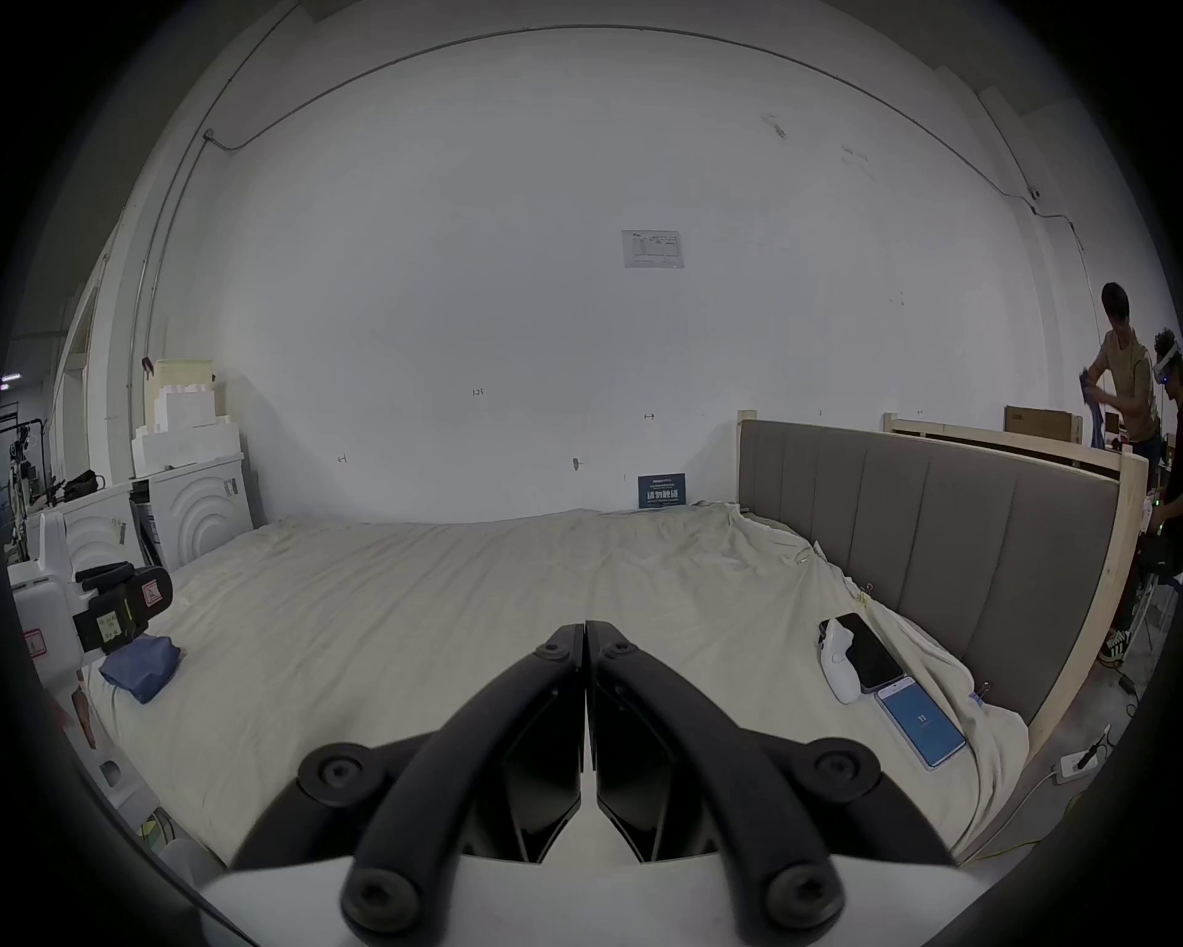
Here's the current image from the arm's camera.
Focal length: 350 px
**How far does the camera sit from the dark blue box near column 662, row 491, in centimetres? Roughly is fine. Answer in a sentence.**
The depth of the dark blue box near column 662, row 491 is 127 cm.

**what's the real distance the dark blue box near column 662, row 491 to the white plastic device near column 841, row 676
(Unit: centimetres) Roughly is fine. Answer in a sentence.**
The straight-line distance between the dark blue box near column 662, row 491 and the white plastic device near column 841, row 676 is 96 cm.

